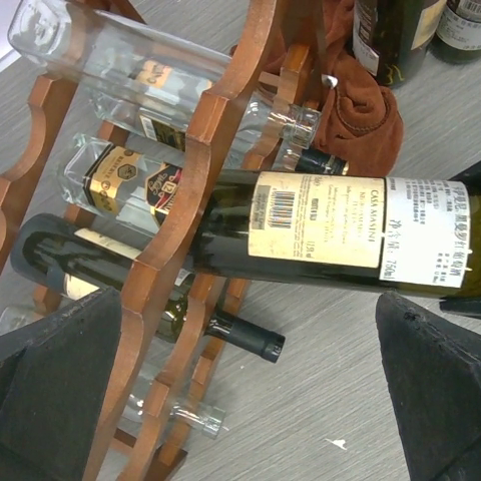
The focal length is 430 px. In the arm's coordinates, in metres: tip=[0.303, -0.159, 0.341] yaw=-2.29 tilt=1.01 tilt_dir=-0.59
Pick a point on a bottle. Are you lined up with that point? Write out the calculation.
Bottle: pixel (331, 232)
Going straight down, the gripper lands at: (311, 297)
Error right in the image ≈ 0.027 m
Error up in the image ≈ 0.037 m
Image right, in the arm's axes = (cos(yaw), sin(yaw)) = (cos(-2.29), sin(-2.29)) = (-0.659, -0.752)
Image up, in the arm's axes = (-sin(yaw), cos(yaw)) = (0.752, -0.659)
Move = error right · image right + error up · image up = 0.027 · (-0.659, -0.752) + 0.037 · (0.752, -0.659) = (0.010, -0.045) m
Goal = tip + move = (0.303, -0.159) + (0.010, -0.045) = (0.313, -0.204) m
Length of the move = √(0.010² + (-0.045)²) = 0.046 m
Lined up (within 0.02 m)? 0.046 ≥ 0.02, so no
